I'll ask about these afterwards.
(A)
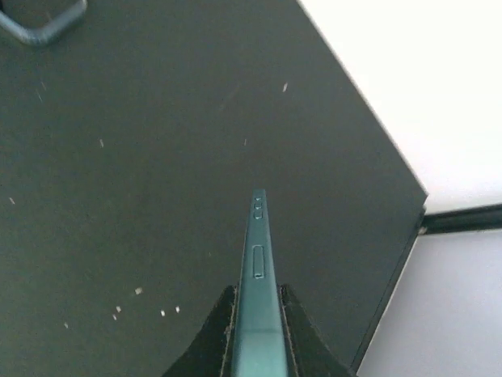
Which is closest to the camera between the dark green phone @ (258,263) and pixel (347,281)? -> It looks like the dark green phone @ (258,263) is nearer.
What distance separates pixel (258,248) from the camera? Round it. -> Roughly 4 inches.
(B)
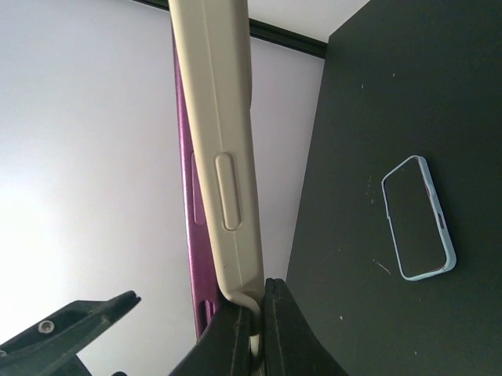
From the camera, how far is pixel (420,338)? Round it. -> It's roughly 14 inches from the lens.
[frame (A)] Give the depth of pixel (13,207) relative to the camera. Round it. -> 9 inches, roughly.
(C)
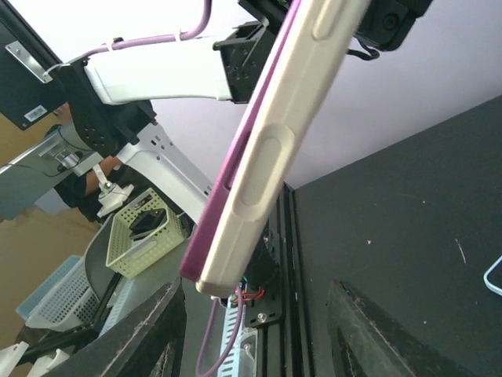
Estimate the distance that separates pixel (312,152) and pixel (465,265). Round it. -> Just about 17 inches.
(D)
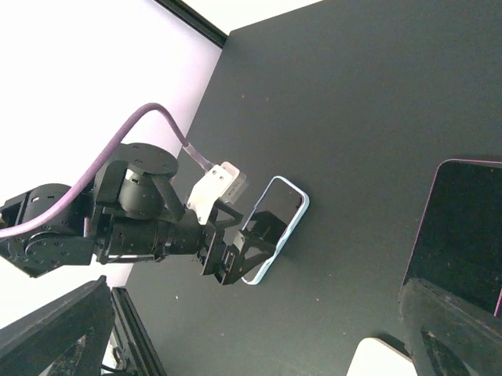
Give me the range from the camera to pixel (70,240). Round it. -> Depth: 11 inches.
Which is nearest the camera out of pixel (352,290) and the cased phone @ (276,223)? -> Pixel (352,290) is closest.
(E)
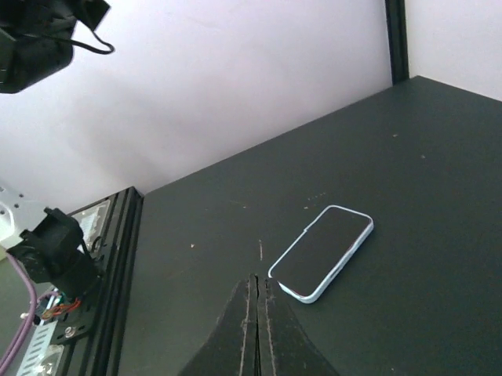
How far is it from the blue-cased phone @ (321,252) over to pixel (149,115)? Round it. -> The distance is about 20 inches.
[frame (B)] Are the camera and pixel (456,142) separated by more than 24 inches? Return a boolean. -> False
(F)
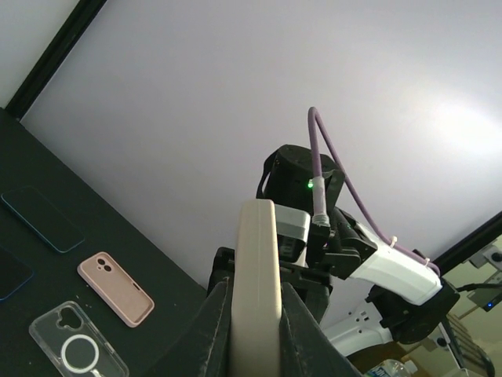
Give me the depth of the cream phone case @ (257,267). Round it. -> I'd estimate 3 inches.
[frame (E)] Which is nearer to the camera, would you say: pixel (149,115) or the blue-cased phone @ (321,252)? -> The nearer one is the blue-cased phone @ (321,252).
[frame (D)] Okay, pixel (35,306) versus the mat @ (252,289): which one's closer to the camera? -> The mat @ (252,289), I think.
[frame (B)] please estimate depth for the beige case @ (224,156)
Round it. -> Approximately 2 inches.
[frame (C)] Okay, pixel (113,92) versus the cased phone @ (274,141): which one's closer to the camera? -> The cased phone @ (274,141) is in front.
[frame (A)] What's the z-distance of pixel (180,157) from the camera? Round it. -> I'd say 13 inches.
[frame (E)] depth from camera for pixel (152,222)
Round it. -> Approximately 25 inches.
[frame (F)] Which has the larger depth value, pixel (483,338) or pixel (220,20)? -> Pixel (483,338) is more distant.
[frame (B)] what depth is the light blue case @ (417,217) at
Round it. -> I'd say 15 inches.
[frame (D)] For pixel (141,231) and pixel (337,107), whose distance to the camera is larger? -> Probably pixel (337,107).
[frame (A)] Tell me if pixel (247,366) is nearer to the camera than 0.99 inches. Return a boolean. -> False
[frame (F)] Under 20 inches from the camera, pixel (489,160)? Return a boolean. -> False
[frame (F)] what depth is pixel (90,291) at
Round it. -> It's roughly 21 inches from the lens.
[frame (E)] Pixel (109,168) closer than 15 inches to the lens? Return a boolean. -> False
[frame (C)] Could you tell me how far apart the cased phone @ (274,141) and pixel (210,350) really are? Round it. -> It comes to 21 inches.
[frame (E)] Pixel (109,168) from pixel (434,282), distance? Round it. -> I get 28 inches.
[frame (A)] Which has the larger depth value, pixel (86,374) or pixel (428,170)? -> Pixel (428,170).
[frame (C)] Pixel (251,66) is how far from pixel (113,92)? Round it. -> Somewhere around 7 inches.
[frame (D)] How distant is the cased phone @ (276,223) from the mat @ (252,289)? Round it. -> Roughly 4 inches.
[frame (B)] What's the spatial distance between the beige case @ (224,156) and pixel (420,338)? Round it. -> The distance is about 16 inches.
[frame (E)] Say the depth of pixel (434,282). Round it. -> The camera is 13 inches from pixel (434,282).
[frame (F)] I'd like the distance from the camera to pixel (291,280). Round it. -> 10 inches, roughly.
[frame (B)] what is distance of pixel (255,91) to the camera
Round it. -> Depth: 30 inches.
